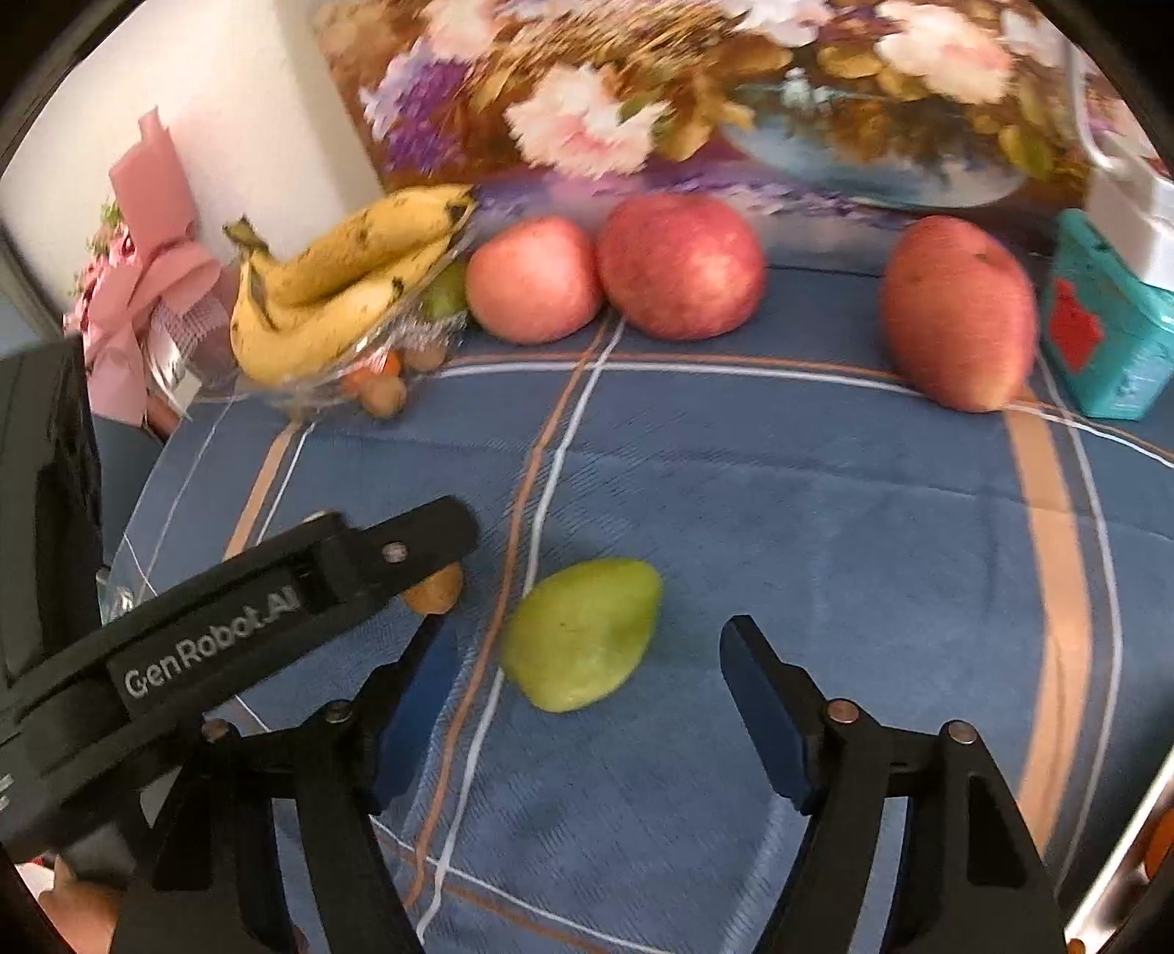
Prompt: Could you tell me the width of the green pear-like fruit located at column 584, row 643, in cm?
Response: My estimate is 3.8 cm.

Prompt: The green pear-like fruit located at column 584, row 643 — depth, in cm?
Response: The green pear-like fruit located at column 584, row 643 sits about 11.8 cm away.

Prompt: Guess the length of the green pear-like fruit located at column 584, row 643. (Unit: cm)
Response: Probably 5.4 cm.

